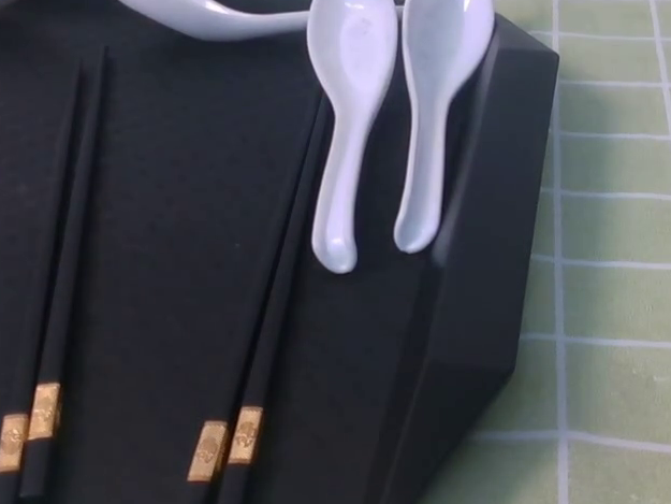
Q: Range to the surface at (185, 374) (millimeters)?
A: 313 mm from the camera.
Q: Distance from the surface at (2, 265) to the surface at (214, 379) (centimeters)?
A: Straight line: 9.5 cm.
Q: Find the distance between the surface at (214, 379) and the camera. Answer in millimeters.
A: 311 mm or so.
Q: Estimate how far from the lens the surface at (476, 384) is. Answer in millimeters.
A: 269 mm from the camera.
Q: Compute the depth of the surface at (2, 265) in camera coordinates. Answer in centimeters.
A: That's 35.5 cm.
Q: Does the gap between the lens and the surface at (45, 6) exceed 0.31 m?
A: Yes
